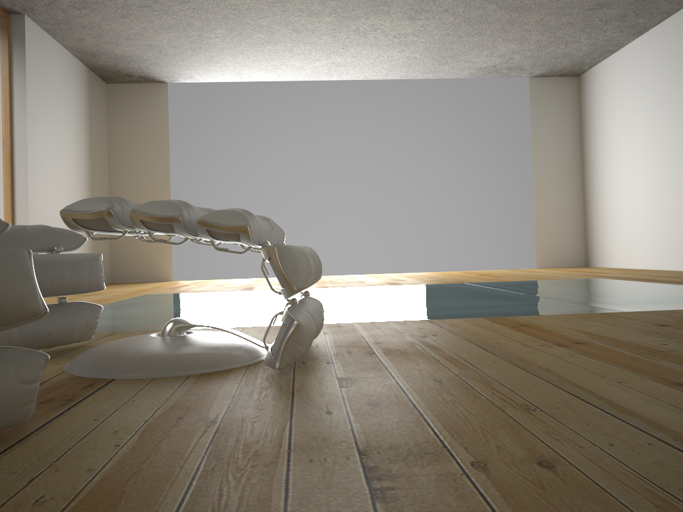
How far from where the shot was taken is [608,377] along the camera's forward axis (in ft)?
4.00

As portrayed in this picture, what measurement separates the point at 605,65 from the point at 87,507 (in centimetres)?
749

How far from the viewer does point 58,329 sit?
5.81 ft

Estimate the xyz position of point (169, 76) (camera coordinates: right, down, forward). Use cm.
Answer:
(-205, -193, 704)

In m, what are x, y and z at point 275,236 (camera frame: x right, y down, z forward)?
(-0.19, -0.01, 1.72)

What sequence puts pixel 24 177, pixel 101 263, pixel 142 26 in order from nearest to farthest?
pixel 101 263
pixel 24 177
pixel 142 26

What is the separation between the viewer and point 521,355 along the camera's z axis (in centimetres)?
150

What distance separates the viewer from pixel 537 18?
18.5 ft

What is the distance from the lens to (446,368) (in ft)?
4.49

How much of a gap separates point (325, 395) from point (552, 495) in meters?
0.56

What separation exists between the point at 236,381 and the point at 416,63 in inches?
242

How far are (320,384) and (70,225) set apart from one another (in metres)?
0.71

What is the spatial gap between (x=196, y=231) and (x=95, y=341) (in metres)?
0.80

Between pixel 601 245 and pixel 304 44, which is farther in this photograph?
pixel 601 245

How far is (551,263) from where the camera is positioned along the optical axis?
7519 mm

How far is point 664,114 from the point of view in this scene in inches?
230

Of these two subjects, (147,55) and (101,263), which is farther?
(147,55)

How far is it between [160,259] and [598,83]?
5.72 m

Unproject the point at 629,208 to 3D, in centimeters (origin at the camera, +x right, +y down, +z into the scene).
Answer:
(317, -33, 652)

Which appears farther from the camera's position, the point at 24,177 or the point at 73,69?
the point at 73,69

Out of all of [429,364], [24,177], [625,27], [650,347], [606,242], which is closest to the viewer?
[429,364]

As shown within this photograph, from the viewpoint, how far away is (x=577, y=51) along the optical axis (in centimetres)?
663

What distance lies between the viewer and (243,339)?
5.27ft
